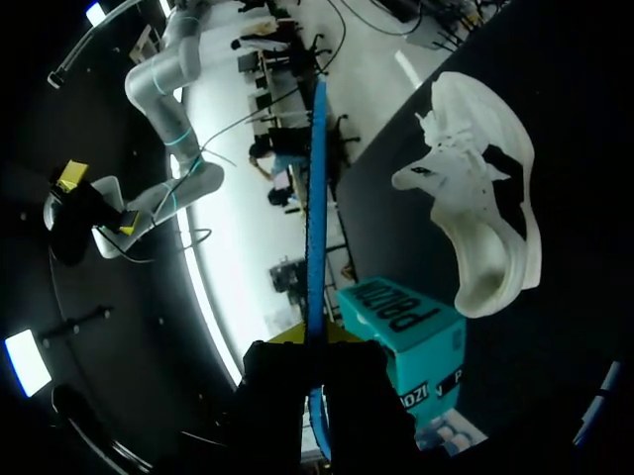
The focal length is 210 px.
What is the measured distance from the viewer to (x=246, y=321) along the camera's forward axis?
123.99 inches

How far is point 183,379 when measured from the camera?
2.258 metres

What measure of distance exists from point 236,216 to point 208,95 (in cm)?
265.4

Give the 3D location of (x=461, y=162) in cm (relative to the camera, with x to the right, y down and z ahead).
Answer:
(13.2, -7.4, 14.9)

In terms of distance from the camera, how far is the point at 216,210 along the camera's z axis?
3.065 m

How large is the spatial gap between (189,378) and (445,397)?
12.063 ft

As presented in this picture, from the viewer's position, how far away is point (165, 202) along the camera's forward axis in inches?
16.62

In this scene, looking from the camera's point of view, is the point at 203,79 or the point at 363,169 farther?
the point at 203,79

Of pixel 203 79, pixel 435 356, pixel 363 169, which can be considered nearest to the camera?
pixel 435 356

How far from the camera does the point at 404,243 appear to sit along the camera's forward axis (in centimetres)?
47.7

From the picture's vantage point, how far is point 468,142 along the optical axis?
0.145 m

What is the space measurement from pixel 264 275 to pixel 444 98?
3224 millimetres

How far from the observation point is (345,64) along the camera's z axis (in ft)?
5.526

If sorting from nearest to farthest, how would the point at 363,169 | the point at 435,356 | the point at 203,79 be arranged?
1. the point at 435,356
2. the point at 363,169
3. the point at 203,79

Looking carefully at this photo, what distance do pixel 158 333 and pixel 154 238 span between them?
4.786 feet

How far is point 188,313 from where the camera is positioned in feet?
9.251

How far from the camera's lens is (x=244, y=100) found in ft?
10.041

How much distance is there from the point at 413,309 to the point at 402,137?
0.353 m

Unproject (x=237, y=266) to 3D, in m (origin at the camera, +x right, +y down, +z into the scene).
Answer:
(-1.264, 0.377, 3.116)

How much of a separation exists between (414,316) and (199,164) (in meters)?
0.690

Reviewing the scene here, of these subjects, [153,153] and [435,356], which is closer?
[435,356]

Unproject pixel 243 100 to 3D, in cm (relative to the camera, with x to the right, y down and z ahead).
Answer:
(-138.3, -265.2, 305.7)

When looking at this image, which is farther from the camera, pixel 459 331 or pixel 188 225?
pixel 188 225
